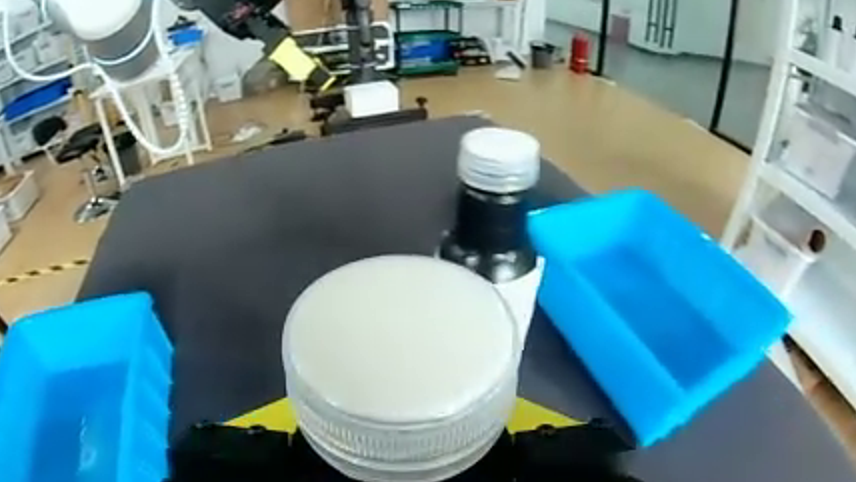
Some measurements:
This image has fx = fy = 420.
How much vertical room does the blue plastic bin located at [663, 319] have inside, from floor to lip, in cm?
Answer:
~7 cm
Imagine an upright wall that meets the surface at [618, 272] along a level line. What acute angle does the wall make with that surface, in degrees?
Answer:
~87°
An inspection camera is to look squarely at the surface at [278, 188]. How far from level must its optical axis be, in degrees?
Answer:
~90°
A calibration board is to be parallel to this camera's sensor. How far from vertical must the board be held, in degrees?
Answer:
~36°
